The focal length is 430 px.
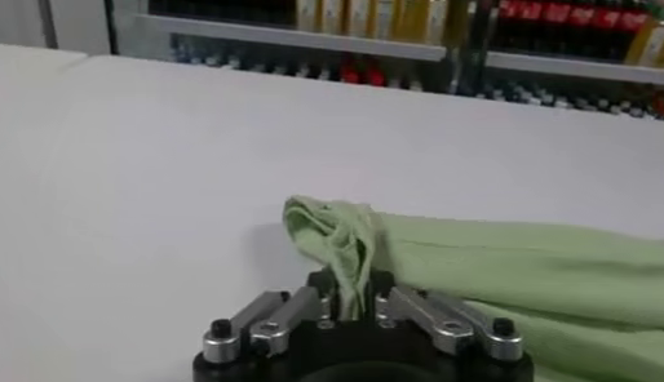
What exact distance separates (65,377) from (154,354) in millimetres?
40

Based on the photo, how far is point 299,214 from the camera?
0.997 feet

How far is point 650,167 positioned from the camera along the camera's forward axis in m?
0.45

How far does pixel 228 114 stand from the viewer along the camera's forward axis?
0.44 m

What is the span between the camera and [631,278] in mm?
294

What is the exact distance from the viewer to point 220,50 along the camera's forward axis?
1.42m

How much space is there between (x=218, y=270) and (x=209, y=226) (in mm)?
44

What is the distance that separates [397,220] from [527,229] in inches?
4.02

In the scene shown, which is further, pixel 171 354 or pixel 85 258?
pixel 85 258

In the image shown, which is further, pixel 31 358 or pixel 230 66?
pixel 230 66

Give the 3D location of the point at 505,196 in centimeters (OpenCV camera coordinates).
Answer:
(15.0, 0.5, 36.8)

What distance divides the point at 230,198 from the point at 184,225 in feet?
0.15

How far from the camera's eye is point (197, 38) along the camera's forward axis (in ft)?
4.69

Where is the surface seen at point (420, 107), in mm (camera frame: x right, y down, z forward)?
(106, -100, 509)

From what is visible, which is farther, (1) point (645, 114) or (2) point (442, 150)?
(1) point (645, 114)

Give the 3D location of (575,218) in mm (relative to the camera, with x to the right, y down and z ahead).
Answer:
(202, 23, 354)

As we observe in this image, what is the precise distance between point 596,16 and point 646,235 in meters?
1.09

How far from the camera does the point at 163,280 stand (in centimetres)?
25.3

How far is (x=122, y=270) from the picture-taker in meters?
0.26

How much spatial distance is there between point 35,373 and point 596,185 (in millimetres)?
451

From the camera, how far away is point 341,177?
367 mm

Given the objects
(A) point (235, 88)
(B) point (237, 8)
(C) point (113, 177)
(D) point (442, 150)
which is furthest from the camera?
(B) point (237, 8)

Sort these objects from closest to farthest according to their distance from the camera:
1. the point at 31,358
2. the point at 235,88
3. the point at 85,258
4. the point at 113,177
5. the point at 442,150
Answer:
the point at 31,358 → the point at 85,258 → the point at 113,177 → the point at 442,150 → the point at 235,88
